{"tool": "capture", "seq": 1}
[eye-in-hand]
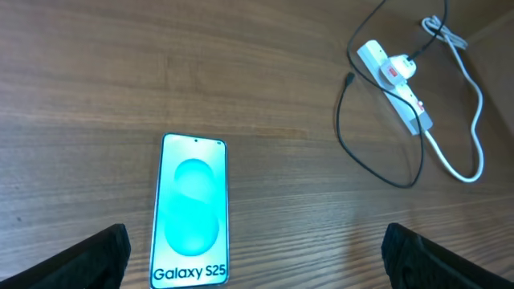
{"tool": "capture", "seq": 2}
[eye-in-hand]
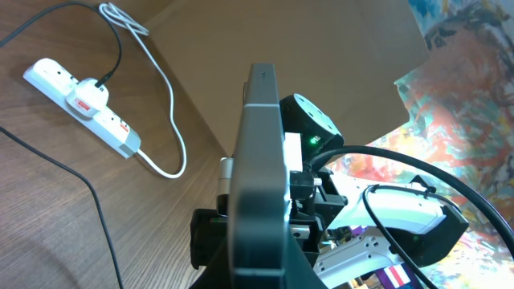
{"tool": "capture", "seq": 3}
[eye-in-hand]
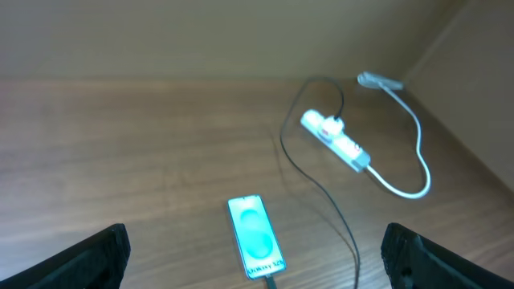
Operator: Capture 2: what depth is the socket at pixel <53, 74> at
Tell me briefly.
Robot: About 40.3 centimeters from the camera.
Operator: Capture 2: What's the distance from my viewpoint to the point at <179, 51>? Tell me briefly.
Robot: About 91.7 centimeters.
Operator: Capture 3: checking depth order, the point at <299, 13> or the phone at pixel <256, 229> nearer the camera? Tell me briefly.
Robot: The phone at pixel <256, 229> is the nearer one.
